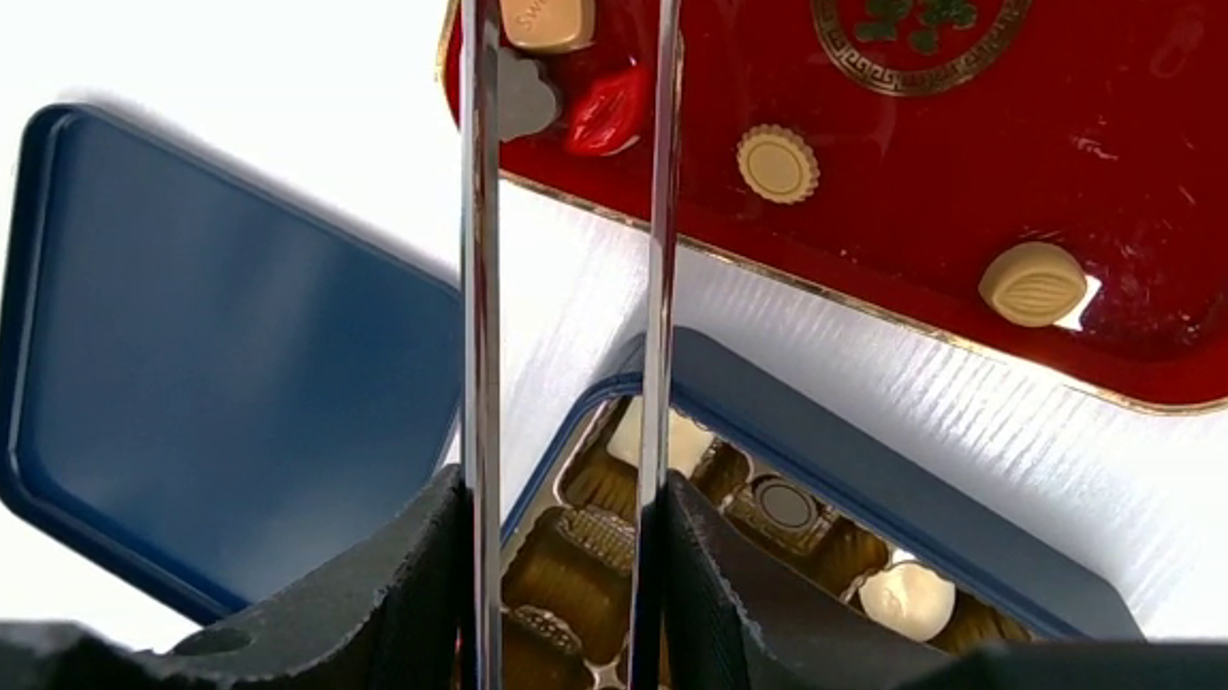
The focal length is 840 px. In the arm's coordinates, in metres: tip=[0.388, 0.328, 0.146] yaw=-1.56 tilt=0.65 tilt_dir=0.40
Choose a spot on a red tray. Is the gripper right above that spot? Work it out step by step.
Red tray: at (1079, 120)
Spot straight below the gripper: (644, 375)
Error right in the image ≈ 0.104 m
Error up in the image ≈ 0.066 m
Image right, in the arm's axes = (cos(yaw), sin(yaw)) = (cos(-1.56), sin(-1.56)) = (0.011, -1.000)
Image up, in the arm's axes = (-sin(yaw), cos(yaw)) = (1.000, 0.011)
Move = error right × image right + error up × image up = 0.104 × (0.011, -1.000) + 0.066 × (1.000, 0.011) = (0.067, -0.103) m
New position = tip + move = (0.388, 0.328) + (0.067, -0.103) = (0.455, 0.225) m
Distance to move = √(0.067² + (-0.103)²) = 0.123 m
Lined up (within 0.02 m)? 0.123 ≥ 0.02, so no
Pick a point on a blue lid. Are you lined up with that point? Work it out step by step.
Blue lid: at (225, 398)
Spot straight below the gripper: (644, 375)
Error right in the image ≈ -0.174 m
Error up in the image ≈ -0.038 m
Image right, in the arm's axes = (cos(yaw), sin(yaw)) = (cos(-1.56), sin(-1.56)) = (0.011, -1.000)
Image up, in the arm's axes = (-sin(yaw), cos(yaw)) = (1.000, 0.011)
Move = error right × image right + error up × image up = -0.174 × (0.011, -1.000) + (-0.038) × (1.000, 0.011) = (-0.040, 0.174) m
New position = tip + move = (0.388, 0.328) + (-0.040, 0.174) = (0.348, 0.502) m
Distance to move = √((-0.040)² + 0.174²) = 0.179 m
Lined up (within 0.02 m)? 0.179 ≥ 0.02, so no
